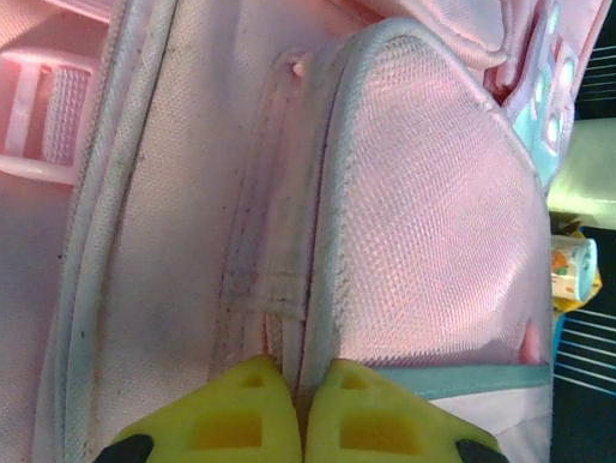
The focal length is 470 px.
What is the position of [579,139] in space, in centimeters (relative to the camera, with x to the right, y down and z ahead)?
(33.9, -11.5, 58.4)

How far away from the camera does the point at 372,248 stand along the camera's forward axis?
0.096 m

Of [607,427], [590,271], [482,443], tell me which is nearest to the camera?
[482,443]

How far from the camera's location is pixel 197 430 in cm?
6.7

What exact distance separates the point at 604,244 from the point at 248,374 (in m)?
0.852

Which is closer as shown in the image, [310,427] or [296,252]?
[310,427]

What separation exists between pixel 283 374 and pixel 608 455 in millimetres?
793

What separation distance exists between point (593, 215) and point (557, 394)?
0.320 metres

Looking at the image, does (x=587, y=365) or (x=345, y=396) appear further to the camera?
(x=587, y=365)

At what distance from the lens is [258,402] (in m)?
0.073

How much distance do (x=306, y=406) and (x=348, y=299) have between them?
2.2 cm

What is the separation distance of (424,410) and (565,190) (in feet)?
1.968

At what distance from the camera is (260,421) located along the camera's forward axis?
0.227 ft

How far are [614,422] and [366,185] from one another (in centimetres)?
78.9

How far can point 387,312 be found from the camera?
0.103m

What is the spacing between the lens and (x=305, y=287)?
0.086 meters

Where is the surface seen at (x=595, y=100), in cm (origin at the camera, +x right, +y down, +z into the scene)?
(40.7, -18.6, 65.9)

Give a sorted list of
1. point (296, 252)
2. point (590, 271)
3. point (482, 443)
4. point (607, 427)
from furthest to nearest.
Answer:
point (607, 427), point (590, 271), point (296, 252), point (482, 443)

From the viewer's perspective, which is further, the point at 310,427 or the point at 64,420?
the point at 64,420

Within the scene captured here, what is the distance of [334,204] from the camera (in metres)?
0.087

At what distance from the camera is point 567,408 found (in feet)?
2.392

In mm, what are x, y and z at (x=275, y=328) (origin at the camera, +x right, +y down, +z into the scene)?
(-6, 19, 91)

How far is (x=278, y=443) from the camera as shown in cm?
6.2
